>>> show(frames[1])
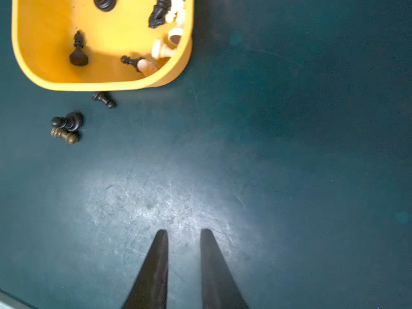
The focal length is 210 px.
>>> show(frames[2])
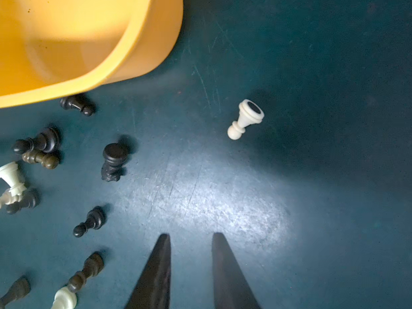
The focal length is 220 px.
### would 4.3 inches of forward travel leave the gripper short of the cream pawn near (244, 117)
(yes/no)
no

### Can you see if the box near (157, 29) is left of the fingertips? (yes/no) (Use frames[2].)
yes

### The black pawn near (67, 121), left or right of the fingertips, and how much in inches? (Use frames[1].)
left: 5.0 inches

